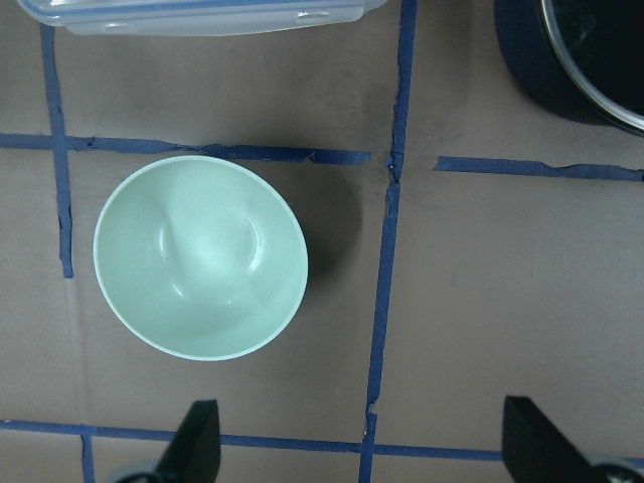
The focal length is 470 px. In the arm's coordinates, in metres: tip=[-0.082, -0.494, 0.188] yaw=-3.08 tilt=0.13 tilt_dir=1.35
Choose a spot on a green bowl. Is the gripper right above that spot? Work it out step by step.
Green bowl: at (202, 261)
Going straight down, the gripper lands at: (350, 265)
Offset right in the picture ≈ -0.110 m
Offset up in the picture ≈ 0.004 m
Picture right, in the arm's axes = (cos(yaw), sin(yaw)) = (cos(-3.08), sin(-3.08)) = (-0.998, -0.062)
Picture up, in the arm's axes = (-sin(yaw), cos(yaw)) = (0.062, -0.998)
Move = offset right · picture right + offset up · picture up = -0.110 · (-0.998, -0.062) + 0.004 · (0.062, -0.998) = (0.110, 0.003) m
Target = tip + move = (-0.082, -0.494) + (0.110, 0.003) = (0.028, -0.491) m
Distance to move = √(0.110² + 0.003²) = 0.110 m
Lined up (within 0.02 m)? 0.110 ≥ 0.02, so no
